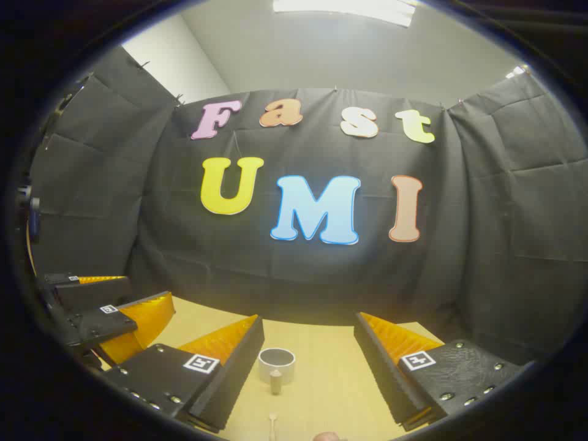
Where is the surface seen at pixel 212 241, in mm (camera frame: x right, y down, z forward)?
(-377, 105, 851)

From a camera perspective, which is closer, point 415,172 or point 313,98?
point 415,172

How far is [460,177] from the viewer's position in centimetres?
67.5

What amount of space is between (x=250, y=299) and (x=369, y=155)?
90.5 centimetres

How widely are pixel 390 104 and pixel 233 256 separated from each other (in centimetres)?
125.0

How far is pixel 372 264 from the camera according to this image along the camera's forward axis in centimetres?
72.7

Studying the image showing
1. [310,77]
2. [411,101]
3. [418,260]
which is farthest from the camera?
[310,77]

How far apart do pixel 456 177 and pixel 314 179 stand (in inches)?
27.35

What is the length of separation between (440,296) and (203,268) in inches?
43.45

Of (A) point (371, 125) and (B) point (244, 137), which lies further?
(B) point (244, 137)

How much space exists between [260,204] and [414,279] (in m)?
0.762

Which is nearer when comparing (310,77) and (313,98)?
(313,98)

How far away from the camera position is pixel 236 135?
94.8 centimetres

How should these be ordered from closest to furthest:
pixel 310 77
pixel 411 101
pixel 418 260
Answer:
pixel 418 260 → pixel 411 101 → pixel 310 77

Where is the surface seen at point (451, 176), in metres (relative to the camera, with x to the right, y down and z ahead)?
(0.735, -0.249, 0.689)

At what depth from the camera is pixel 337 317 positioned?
2.351 feet

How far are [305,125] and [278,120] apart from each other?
0.162m

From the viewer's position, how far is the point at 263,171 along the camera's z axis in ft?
2.885

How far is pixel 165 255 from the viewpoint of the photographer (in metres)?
0.829

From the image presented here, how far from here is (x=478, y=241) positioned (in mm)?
550

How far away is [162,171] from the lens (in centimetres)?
86.8

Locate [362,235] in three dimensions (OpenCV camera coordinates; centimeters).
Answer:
(27.2, 6.7, 74.8)

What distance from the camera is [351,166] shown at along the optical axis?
2.653 ft
